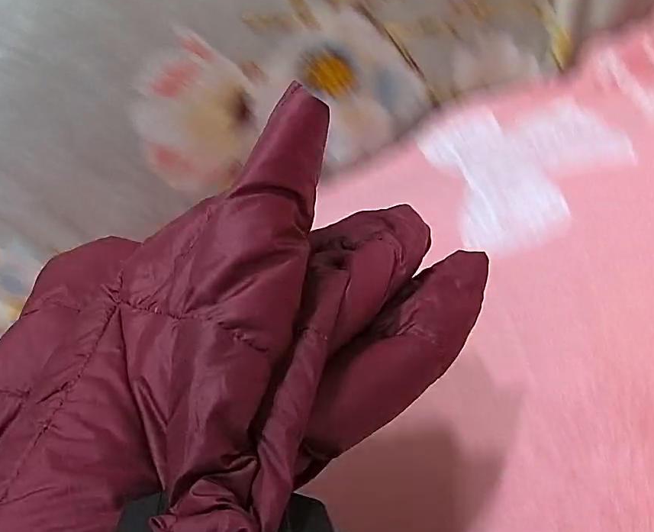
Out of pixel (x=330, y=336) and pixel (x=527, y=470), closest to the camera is pixel (x=330, y=336).
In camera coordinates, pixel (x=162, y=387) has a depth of 0.11 metres.
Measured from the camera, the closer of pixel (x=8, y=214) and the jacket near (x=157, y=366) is the jacket near (x=157, y=366).
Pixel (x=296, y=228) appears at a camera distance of 0.11 metres.
